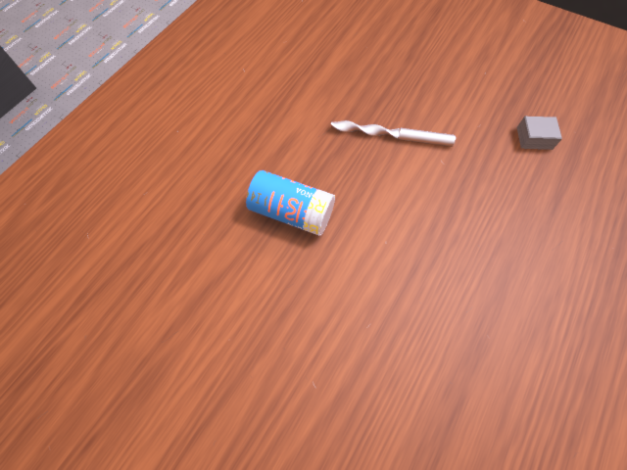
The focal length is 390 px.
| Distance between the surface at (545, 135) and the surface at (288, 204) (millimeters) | 226 |
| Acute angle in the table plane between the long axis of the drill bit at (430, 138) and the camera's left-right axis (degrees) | 10 |
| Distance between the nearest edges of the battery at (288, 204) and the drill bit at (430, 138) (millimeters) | 73 |
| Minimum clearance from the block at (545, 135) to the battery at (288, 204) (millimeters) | 175 |
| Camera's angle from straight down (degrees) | 25 |
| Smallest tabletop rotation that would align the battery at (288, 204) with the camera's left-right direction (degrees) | 22 |
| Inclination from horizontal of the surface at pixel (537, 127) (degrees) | 0 |
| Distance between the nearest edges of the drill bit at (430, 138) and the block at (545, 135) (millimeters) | 59 |
